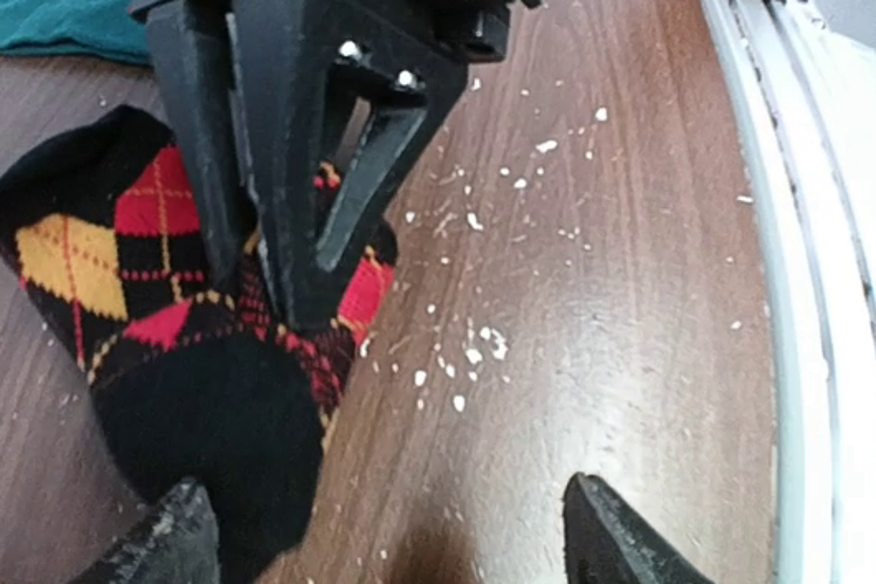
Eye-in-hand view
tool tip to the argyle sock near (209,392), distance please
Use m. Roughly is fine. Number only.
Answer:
0.04
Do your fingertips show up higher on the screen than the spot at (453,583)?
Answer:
yes
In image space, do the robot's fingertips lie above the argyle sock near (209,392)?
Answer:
no
